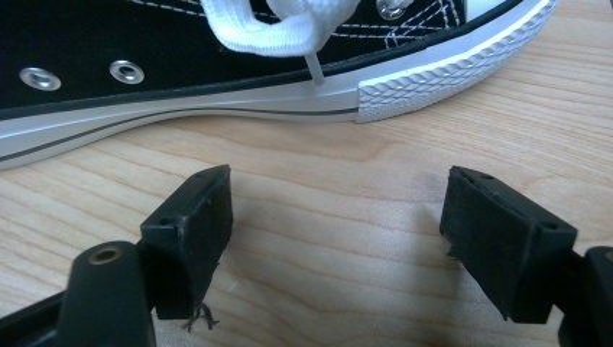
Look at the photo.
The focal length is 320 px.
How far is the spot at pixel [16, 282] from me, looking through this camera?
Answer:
9.9 cm
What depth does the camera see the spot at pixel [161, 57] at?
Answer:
8.6 cm
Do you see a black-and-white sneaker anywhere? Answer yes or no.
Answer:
yes
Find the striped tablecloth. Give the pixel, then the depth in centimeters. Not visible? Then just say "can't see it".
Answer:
can't see it
